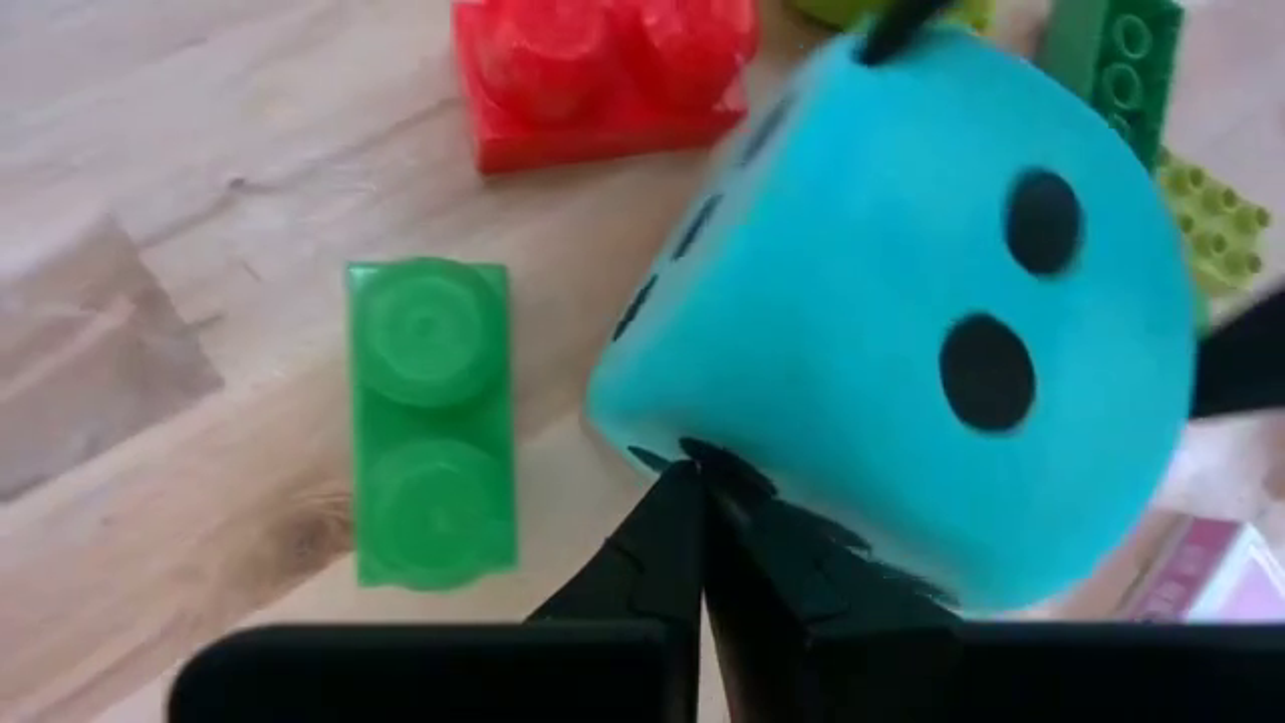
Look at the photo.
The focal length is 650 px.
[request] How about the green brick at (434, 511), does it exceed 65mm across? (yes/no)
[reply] no
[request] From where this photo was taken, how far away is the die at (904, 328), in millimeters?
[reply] approx. 98mm
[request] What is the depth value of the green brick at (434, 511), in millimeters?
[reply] approx. 111mm
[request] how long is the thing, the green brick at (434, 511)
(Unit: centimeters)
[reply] approx. 5.7cm
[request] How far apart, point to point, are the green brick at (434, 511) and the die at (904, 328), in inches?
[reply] approx. 3.2in
